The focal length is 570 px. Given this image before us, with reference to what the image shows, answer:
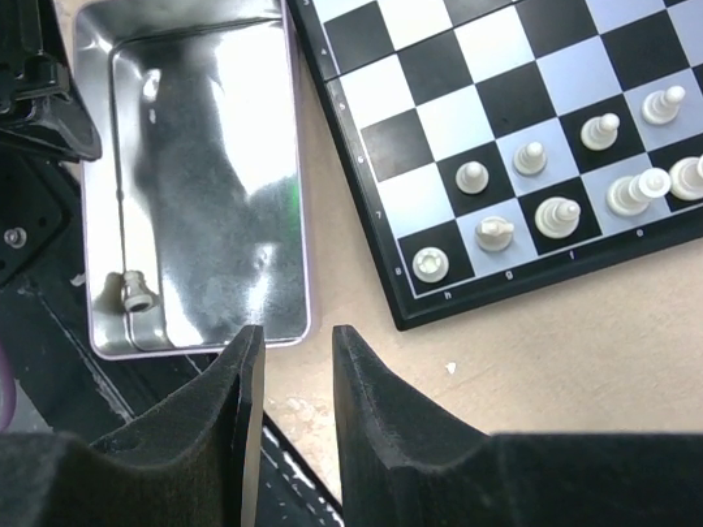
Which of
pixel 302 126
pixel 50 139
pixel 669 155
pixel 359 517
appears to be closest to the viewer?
pixel 359 517

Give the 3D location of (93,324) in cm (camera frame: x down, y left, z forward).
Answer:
(3.2, 13.8, 28.9)

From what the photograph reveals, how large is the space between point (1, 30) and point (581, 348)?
291mm

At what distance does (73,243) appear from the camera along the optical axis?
345 mm

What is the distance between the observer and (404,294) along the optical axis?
298 mm

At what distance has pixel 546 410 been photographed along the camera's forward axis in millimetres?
299

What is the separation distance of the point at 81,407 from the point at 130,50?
221mm

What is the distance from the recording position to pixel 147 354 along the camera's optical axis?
303mm

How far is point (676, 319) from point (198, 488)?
0.29 m

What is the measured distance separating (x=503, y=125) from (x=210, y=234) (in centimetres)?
17.1

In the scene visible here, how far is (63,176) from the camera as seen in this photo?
1.154 ft

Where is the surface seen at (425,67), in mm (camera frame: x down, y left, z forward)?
(-103, -38, 304)

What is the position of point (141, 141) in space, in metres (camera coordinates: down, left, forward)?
(-0.074, 0.127, 0.334)

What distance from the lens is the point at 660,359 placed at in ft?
0.96

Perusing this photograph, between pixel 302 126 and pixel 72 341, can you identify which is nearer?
pixel 302 126

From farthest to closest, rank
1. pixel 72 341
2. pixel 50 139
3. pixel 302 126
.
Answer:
pixel 72 341 → pixel 302 126 → pixel 50 139

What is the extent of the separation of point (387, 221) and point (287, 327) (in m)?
0.08

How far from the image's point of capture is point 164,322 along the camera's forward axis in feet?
1.06

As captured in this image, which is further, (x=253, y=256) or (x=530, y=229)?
(x=253, y=256)

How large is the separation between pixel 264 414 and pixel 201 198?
13.2cm

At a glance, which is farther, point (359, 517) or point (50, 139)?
point (50, 139)

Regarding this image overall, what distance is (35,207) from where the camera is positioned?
13.52 inches

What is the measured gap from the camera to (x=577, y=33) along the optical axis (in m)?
0.29
